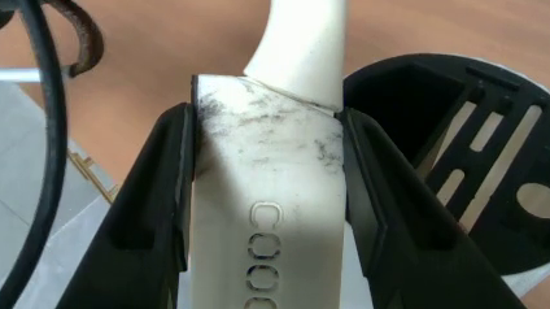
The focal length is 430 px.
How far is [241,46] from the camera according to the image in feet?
2.01

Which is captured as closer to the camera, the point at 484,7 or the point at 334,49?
the point at 334,49

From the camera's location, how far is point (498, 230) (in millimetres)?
214

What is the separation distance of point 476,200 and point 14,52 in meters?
0.71

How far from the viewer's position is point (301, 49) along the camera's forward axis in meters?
0.14

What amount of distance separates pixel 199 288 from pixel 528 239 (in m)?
0.16

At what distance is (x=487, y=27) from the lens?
58.9cm

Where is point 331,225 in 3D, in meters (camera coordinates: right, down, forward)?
(0.016, 0.021, 0.130)

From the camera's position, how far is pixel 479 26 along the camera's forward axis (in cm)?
59.3

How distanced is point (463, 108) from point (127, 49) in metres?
0.53

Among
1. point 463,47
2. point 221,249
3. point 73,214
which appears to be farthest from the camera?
point 73,214

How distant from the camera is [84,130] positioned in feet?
1.78

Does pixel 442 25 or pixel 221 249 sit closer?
pixel 221 249

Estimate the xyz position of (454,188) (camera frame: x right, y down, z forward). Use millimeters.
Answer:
(94, 18, 232)

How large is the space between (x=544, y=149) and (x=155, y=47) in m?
0.54

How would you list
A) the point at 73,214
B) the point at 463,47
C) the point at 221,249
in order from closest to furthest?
the point at 221,249 < the point at 463,47 < the point at 73,214

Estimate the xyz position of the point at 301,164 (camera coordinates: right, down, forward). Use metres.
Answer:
(0.008, 0.003, 0.130)

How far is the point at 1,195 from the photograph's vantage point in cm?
105.6

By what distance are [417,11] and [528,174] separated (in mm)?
453

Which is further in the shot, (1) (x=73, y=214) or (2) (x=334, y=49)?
(1) (x=73, y=214)

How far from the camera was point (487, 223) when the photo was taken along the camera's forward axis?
0.22 meters

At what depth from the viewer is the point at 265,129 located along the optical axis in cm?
13.1

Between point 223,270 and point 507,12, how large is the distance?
2.067 ft
